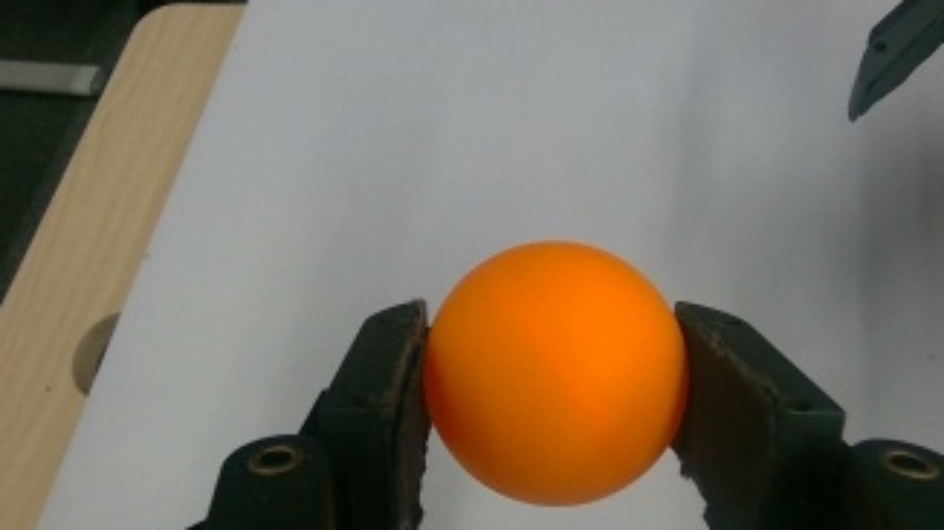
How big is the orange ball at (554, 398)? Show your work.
True size: about 3.5 cm
Endpoints: (554, 244), (554, 505)
Size in pixels = 505 - 244 = 261 px
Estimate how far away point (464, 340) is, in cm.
8.1
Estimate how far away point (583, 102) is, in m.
0.329
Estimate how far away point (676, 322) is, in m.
0.086
